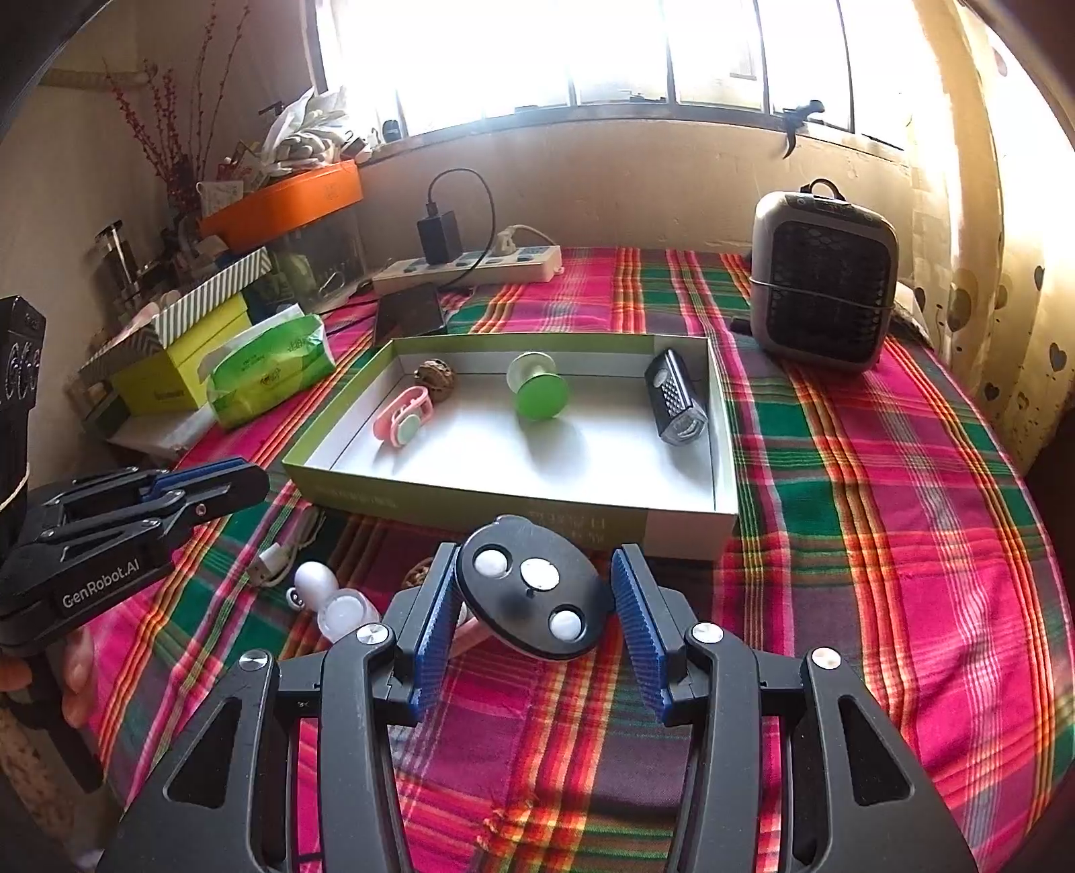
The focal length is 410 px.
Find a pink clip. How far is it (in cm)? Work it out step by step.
Pixel: (412, 401)
Edges: (381, 441), (428, 391)
Apparent size = √((428 - 381)² + (441 - 391)²) = 69 px
True size ≈ 4.6 cm
Distance = focal length · true size / apparent size = 410 · 4.6 / 69 = 27.3 cm
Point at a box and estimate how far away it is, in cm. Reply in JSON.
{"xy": [595, 474], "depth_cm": 22.3}
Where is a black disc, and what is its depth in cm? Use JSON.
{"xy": [535, 608], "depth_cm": 10.0}
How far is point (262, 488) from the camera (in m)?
0.16
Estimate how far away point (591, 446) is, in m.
0.24
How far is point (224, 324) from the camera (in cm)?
40.3
